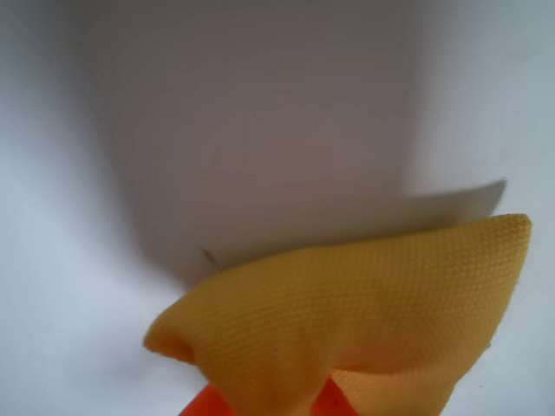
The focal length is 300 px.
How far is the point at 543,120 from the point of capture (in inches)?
2.55

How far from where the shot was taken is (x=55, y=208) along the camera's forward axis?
0.225 feet

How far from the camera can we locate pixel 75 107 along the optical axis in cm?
5.6

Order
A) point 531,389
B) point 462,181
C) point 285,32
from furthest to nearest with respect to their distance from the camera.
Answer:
1. point 531,389
2. point 462,181
3. point 285,32

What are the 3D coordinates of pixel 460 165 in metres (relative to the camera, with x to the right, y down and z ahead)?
(0.043, -0.011, 0.070)

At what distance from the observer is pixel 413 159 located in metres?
0.07

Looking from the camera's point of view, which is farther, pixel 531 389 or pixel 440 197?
pixel 531 389

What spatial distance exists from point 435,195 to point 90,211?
8.3 cm

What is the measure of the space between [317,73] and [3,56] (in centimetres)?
5.4

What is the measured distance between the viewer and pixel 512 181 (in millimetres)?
74

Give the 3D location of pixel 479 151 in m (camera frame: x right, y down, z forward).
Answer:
(0.046, -0.014, 0.068)

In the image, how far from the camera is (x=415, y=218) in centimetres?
7.9

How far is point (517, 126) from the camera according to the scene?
6.5cm

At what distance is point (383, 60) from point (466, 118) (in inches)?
0.92

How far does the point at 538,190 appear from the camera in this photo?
0.250 ft

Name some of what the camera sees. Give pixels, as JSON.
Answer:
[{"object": "yellow bag", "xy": [364, 312]}]

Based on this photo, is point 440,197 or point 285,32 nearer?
point 285,32

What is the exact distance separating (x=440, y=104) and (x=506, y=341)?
10.0 cm
